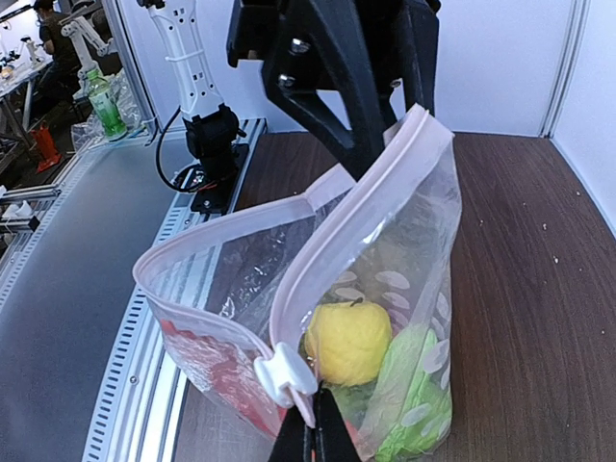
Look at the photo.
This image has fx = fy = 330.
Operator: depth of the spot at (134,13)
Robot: Roughly 54.3 centimeters
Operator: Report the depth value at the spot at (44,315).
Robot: Roughly 41.2 centimeters
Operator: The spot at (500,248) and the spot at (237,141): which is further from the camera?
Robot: The spot at (237,141)
